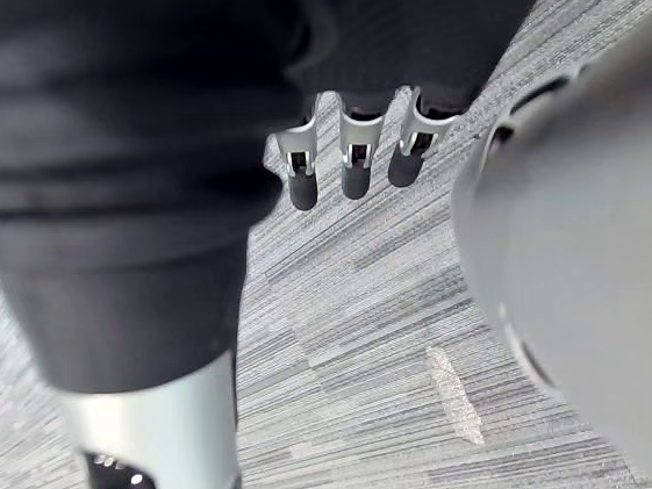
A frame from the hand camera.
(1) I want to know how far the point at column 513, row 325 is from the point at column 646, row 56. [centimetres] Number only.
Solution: 10.0
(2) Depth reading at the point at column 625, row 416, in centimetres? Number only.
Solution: 10.9
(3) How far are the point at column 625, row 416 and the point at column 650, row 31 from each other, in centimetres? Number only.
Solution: 13.4
